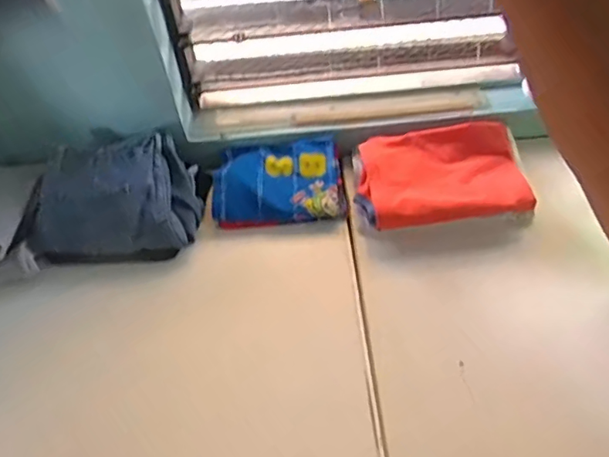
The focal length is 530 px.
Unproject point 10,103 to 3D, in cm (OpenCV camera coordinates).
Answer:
(-46.1, -19.5, 81.7)

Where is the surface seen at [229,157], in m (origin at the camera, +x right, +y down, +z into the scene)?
(-0.130, -0.124, 0.907)

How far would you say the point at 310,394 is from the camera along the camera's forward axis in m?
0.846

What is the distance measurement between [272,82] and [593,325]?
67.6 centimetres

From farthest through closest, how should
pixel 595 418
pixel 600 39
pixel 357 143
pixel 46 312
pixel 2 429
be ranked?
pixel 357 143, pixel 46 312, pixel 2 429, pixel 595 418, pixel 600 39

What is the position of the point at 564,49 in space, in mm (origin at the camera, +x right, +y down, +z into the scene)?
(113, -78, 230)

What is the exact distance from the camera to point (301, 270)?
2.771 ft

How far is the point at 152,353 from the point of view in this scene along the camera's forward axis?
845 millimetres

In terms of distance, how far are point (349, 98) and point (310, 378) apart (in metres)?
0.488

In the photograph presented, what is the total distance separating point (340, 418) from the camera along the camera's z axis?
2.727 ft

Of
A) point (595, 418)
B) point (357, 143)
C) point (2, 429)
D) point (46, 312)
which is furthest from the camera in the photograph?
point (357, 143)

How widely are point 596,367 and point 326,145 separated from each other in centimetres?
50.8

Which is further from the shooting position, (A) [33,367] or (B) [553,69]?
(A) [33,367]

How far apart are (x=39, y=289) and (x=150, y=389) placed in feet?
0.774

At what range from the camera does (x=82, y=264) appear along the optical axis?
843 mm

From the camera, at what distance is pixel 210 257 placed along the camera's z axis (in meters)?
0.861

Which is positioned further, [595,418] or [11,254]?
[11,254]

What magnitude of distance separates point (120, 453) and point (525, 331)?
60.4 centimetres

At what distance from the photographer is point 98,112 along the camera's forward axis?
85.8 cm

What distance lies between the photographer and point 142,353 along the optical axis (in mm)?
842

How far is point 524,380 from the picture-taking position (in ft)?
2.215

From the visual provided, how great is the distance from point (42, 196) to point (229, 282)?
318 millimetres
